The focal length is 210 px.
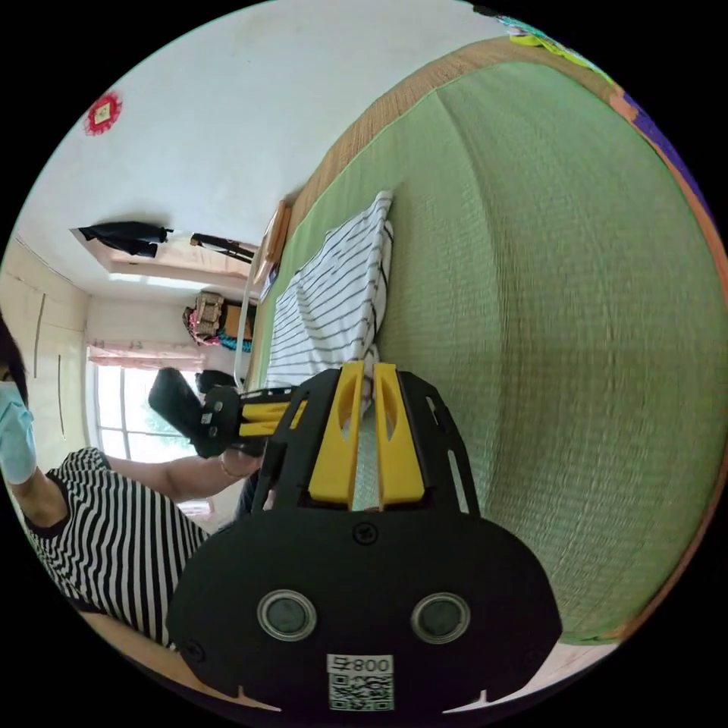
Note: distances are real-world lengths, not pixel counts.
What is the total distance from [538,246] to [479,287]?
0.205 feet

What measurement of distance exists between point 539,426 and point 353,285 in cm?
28.7

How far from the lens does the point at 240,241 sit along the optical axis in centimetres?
122.6

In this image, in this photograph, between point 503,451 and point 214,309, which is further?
point 214,309

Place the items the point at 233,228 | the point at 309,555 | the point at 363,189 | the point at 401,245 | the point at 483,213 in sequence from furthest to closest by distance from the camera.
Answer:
the point at 233,228
the point at 363,189
the point at 401,245
the point at 483,213
the point at 309,555

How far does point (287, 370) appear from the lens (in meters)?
0.54

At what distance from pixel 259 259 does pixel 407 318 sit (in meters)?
1.34

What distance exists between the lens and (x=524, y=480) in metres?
0.11

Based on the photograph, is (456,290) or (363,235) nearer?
(456,290)

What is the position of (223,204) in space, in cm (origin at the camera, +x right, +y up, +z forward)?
(-82.5, 95.0, 82.1)

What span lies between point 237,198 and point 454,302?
1334 millimetres

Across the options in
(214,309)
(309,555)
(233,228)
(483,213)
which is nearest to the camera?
(309,555)

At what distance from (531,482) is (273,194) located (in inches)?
53.85

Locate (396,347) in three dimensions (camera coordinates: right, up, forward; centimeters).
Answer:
(3.2, 2.6, 23.5)

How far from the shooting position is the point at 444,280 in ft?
0.62

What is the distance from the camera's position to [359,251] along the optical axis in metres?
0.30

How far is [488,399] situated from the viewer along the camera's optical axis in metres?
0.15

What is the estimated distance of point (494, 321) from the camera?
14.8cm

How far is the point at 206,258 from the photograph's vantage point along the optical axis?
1532mm

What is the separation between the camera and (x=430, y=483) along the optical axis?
0.204ft

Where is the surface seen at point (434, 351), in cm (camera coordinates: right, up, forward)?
(6.3, 1.8, 19.2)

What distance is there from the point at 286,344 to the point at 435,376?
49.5 cm

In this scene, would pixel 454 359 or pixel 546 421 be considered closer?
pixel 546 421
